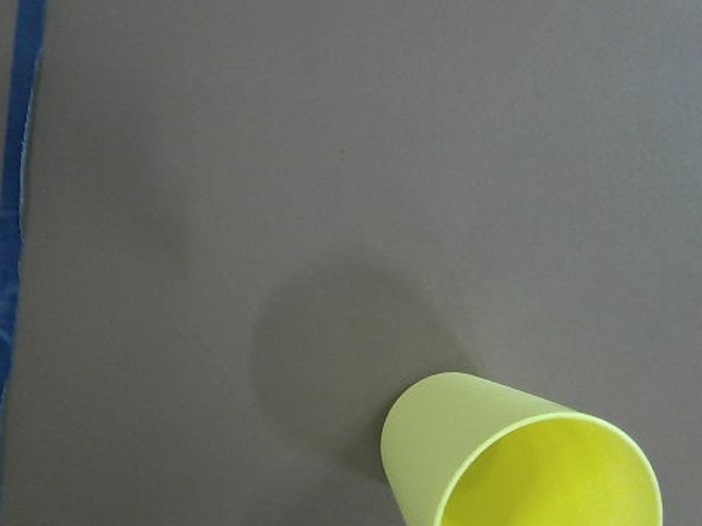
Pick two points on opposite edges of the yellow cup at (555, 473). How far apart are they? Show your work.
True size ≈ 8.7 cm
Endpoints: (387, 473), (652, 473)
Apparent size = 652 - 387 = 265 px
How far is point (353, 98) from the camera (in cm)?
26.7
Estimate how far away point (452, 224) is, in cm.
27.8
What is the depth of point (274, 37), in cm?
25.9
